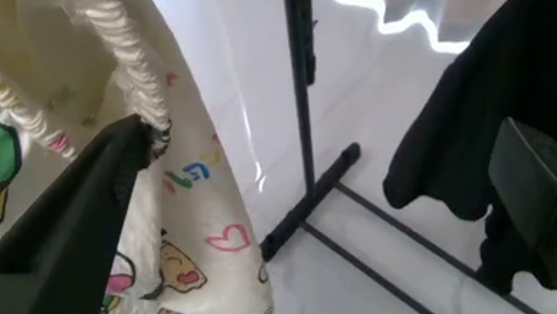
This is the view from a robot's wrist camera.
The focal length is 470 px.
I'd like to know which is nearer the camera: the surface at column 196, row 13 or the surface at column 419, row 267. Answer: The surface at column 419, row 267 is closer to the camera.
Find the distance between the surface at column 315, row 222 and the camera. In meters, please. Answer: Maybe 1.23 metres.
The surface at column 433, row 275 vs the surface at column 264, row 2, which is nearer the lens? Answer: The surface at column 433, row 275 is closest.
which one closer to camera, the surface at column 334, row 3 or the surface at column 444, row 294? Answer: I'd say the surface at column 444, row 294.
